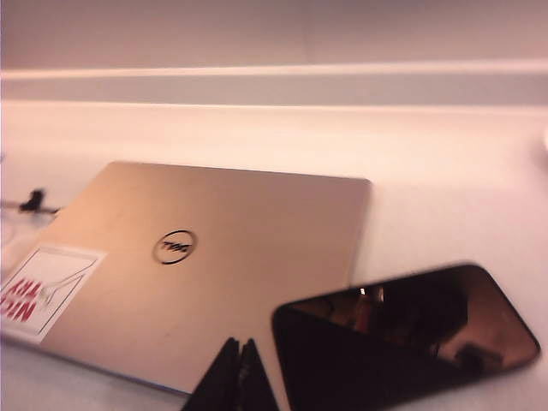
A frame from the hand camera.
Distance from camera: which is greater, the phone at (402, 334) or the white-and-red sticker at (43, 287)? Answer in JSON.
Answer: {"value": "white-and-red sticker"}
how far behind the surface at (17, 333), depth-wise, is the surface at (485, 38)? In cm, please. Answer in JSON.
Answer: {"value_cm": 9.9}
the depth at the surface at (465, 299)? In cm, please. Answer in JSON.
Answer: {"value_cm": 28.0}
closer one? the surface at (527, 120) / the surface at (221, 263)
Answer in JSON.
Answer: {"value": "surface at (221, 263)"}
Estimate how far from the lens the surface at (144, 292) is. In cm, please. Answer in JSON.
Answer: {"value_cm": 32.8}
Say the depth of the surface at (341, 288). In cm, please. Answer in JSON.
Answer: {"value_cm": 29.4}
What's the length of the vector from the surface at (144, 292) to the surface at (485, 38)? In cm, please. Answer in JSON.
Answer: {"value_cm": 43.0}
